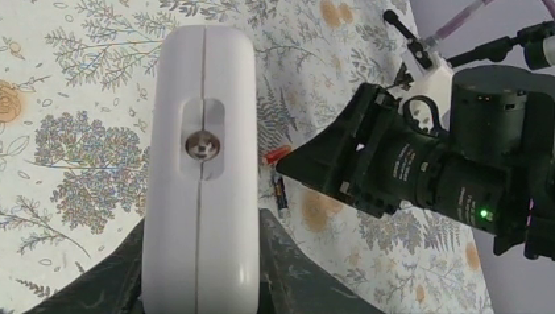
For my depth test, please say which of the spot at 448,280 and the spot at 79,176 is the farther object.
Answer: spot at 448,280
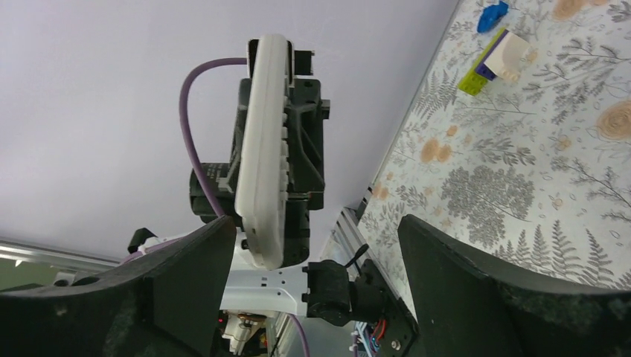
For my depth test, please say which of the spot at 461,96 and the spot at 247,228 is the farther object.
Answer: spot at 461,96
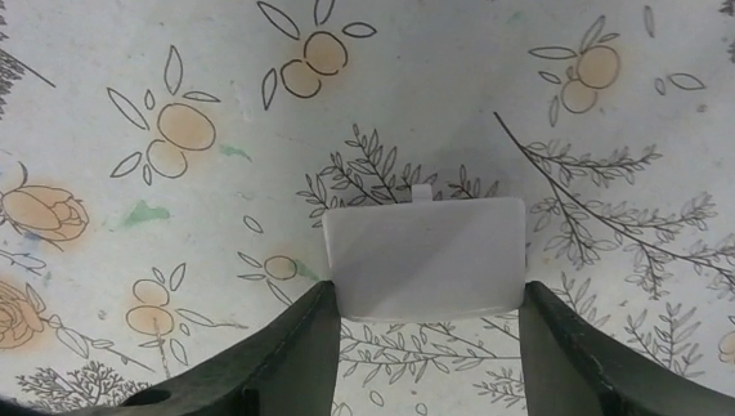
For my depth test, please say which of the spot at 201,54 and the spot at 267,380 is the farther object.
Answer: spot at 201,54
